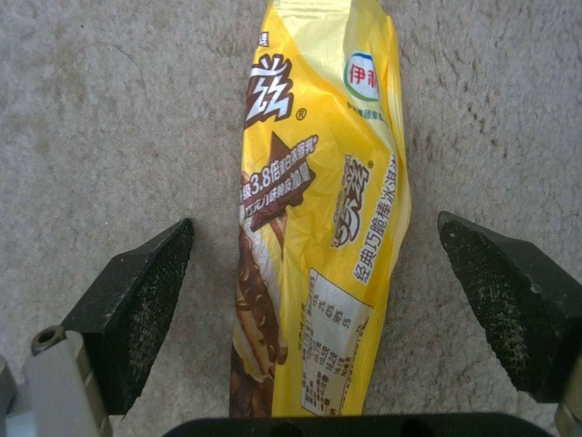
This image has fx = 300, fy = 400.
- For my depth test, please say which of the spot at column 554, row 287 and the spot at column 357, row 226 is the farther object.
A: the spot at column 554, row 287
B: the spot at column 357, row 226
- B
- What is the depth value of the yellow snack wrapper near column 321, row 230?
A: 42.2 centimeters
B: 5.5 centimeters
C: 21.4 centimeters
D: 10.8 centimeters
- D
- The spot at column 152, row 54 farther than the spot at column 308, row 171 by?
- 2.0 centimeters.
